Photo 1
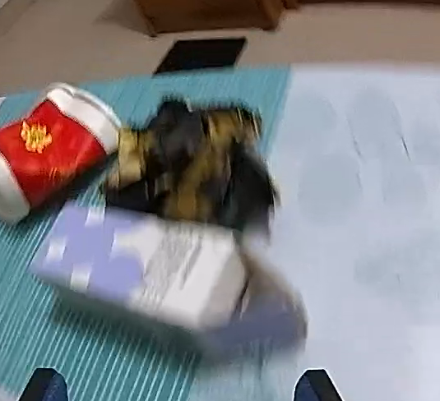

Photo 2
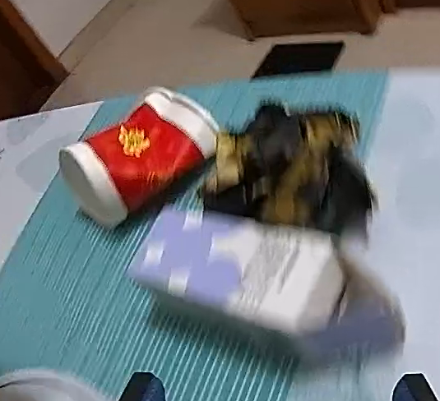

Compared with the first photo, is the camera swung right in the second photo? no
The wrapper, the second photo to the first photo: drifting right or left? left
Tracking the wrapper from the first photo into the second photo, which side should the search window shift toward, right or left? right
